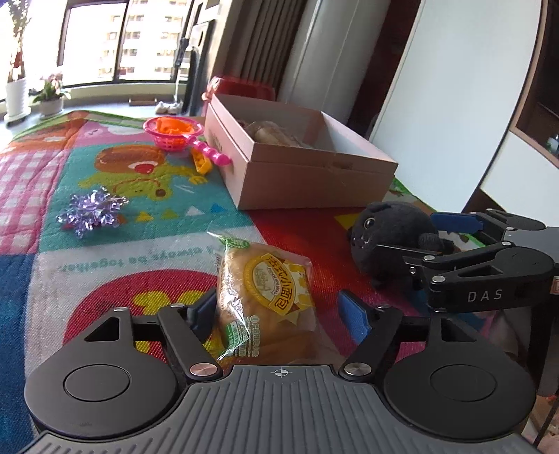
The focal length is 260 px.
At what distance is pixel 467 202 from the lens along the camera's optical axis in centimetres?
61.1

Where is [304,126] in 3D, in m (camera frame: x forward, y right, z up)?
(0.428, 0.042, 0.179)

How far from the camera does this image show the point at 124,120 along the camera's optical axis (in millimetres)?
357

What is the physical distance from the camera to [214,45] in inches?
39.04

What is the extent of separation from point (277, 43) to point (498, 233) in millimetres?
1160

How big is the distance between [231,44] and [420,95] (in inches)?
31.04

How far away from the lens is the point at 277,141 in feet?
1.026

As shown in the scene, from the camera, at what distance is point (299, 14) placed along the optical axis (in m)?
0.862

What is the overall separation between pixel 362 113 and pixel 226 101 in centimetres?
95.6

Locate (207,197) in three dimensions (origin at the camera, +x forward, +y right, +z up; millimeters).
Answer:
(248, -72, 32)

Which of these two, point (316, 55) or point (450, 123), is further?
point (316, 55)

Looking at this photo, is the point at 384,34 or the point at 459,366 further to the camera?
the point at 384,34

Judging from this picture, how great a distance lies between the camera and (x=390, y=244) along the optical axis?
17.6 centimetres

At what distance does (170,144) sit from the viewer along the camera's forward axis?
0.954 ft

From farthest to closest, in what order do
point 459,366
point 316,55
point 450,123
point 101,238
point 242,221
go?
point 316,55
point 450,123
point 242,221
point 101,238
point 459,366

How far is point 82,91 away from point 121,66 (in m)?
0.487

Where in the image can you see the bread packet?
(267, 297)

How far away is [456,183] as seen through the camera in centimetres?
63.4
